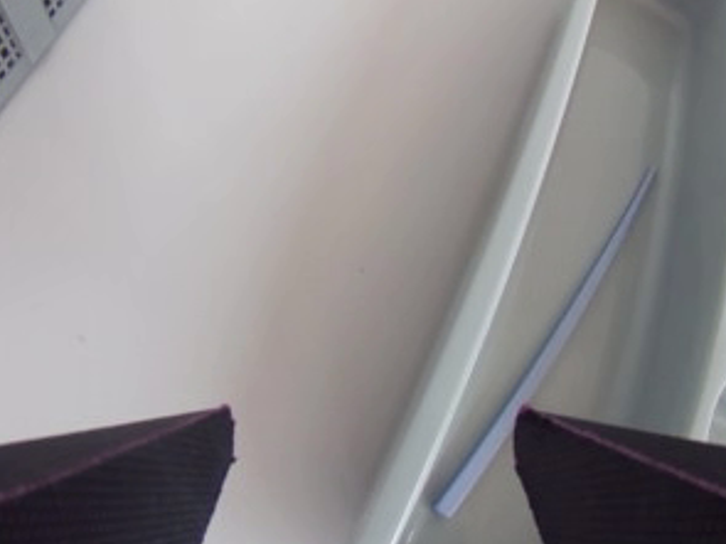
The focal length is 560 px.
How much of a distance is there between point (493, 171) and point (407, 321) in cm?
7.5

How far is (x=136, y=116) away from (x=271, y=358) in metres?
0.12

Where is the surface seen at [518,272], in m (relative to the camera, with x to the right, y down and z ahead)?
(0.059, 0.000, 0.207)

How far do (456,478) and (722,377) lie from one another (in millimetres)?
93

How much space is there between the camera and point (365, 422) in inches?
7.28

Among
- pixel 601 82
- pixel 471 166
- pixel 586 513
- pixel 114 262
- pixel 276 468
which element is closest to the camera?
pixel 586 513

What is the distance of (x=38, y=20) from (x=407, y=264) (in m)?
0.21

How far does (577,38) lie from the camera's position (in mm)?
188

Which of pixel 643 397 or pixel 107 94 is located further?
pixel 107 94

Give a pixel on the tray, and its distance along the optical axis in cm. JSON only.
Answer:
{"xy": [650, 11], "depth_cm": 27.3}

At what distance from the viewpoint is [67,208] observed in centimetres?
20.6

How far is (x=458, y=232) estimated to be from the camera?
21.4cm

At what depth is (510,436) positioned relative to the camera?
0.18 m

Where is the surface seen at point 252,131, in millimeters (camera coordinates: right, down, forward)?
(-46, -58, 224)

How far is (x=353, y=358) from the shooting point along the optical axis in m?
0.19

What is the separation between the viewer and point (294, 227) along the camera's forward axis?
8.25 inches

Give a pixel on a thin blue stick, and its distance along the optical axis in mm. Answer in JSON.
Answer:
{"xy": [547, 355], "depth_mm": 192}

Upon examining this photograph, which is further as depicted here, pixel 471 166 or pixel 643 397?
pixel 471 166

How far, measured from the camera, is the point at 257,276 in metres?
0.20
